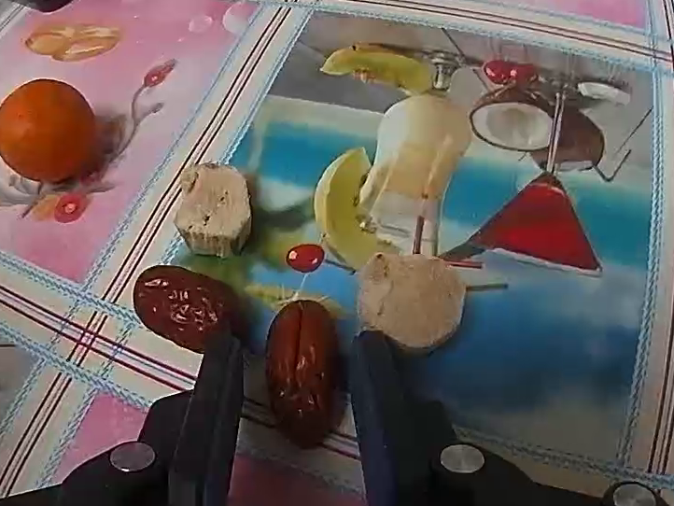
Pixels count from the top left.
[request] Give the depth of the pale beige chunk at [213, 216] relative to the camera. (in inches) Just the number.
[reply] 5.7
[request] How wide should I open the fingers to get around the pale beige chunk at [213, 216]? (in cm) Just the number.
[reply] 2.0
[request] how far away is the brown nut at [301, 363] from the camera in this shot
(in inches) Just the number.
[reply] 4.6
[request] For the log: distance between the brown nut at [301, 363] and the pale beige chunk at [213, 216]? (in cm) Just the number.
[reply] 4.7
